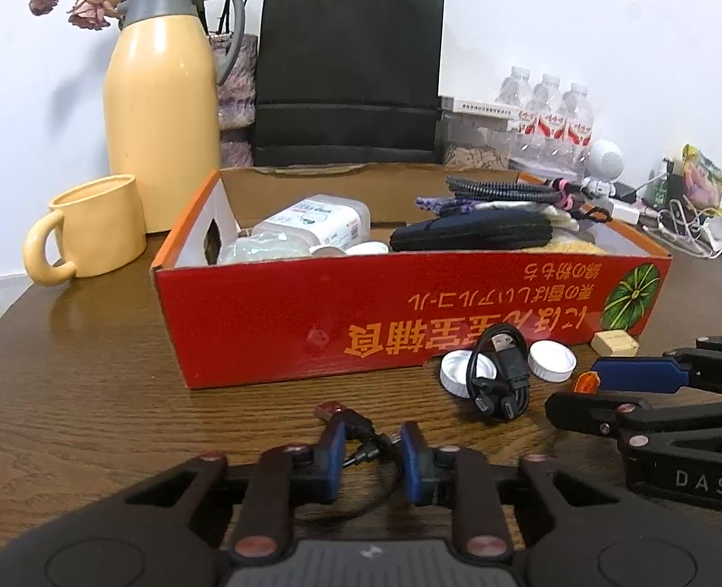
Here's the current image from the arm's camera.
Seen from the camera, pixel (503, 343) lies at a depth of twenty centimetres.
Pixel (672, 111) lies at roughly sixty centimetres from the camera.
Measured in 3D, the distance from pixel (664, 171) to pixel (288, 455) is ninety-two centimetres.
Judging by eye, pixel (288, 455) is ten centimetres from the camera.
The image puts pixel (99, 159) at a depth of fifty-nine centimetres.
